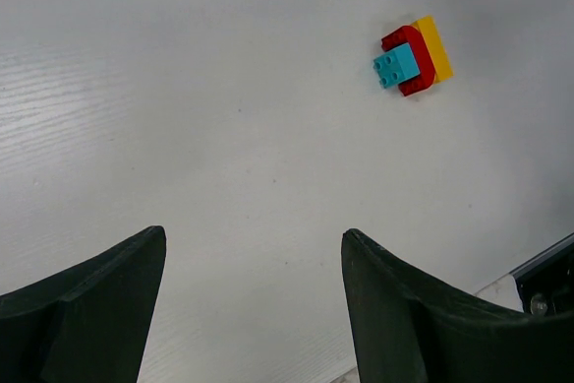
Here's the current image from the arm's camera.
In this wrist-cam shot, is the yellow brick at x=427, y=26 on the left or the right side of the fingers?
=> Right
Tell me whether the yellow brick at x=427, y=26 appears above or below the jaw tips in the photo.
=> Above
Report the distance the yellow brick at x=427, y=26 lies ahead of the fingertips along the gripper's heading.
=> 273 millimetres
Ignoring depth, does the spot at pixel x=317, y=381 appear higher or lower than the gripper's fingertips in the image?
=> Lower
